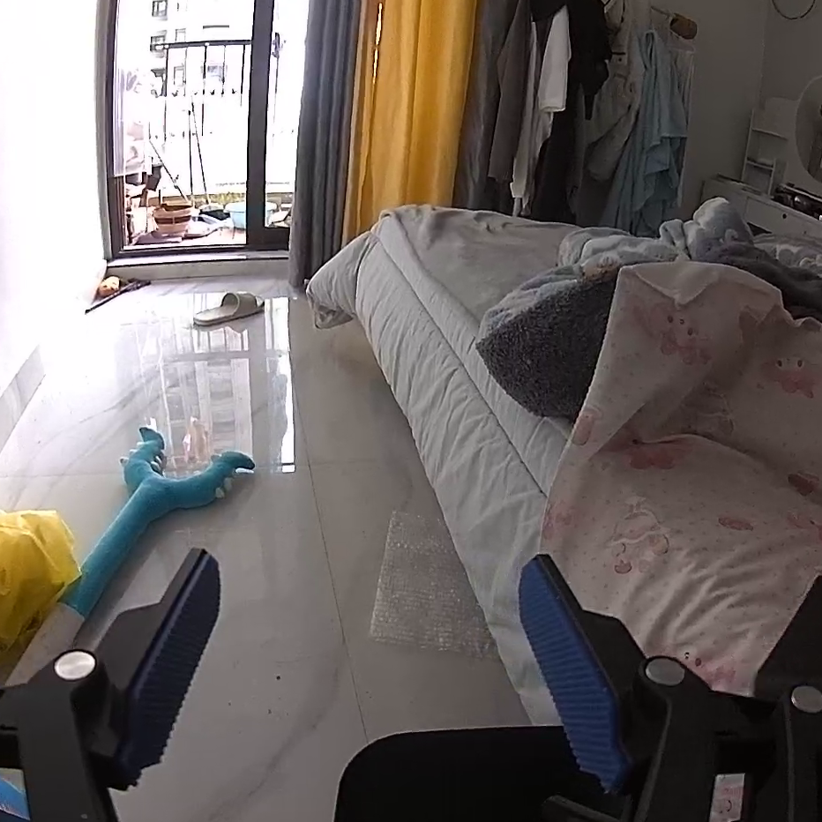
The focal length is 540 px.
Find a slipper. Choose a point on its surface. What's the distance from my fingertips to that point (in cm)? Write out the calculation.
Where the fingertips would meet: pixel (364, 562), depth ≈ 13.1 cm
Slipper: pixel (228, 309), depth ≈ 170.5 cm
Forward = object depth - fingertip depth = 170.5 - 13.1 = 157.4 cm
Right of the fingertips ≈ -44.4 cm
Down from the fingertips ≈ -39.8 cm
Straight-line distance = √(forward² + right² + down²) = √(157.4² + (-44.4)² + (-39.8)²) = 168.3 cm
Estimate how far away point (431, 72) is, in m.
1.626
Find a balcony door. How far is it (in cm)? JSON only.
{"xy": [202, 56], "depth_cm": 234.7}
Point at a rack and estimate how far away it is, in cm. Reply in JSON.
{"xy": [590, 82], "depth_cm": 152.9}
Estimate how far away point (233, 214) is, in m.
2.689
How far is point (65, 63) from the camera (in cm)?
123.2
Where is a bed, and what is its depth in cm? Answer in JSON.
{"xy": [457, 331], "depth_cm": 72.4}
